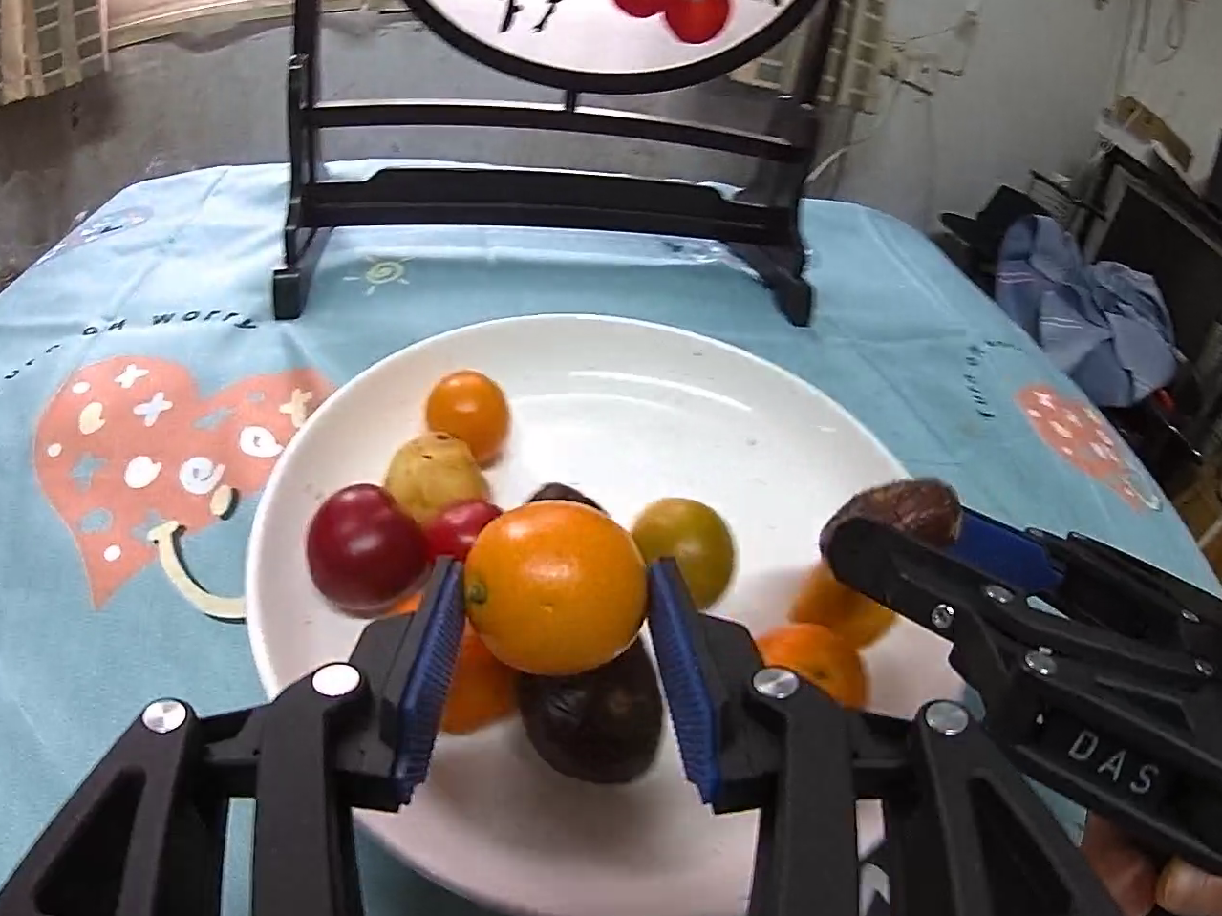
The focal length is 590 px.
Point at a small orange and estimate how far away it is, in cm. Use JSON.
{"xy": [555, 588], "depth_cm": 11.0}
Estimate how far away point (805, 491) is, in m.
0.249
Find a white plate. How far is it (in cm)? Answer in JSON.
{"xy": [625, 412], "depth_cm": 27.3}
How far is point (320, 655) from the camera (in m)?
0.161
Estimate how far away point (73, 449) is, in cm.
19.8
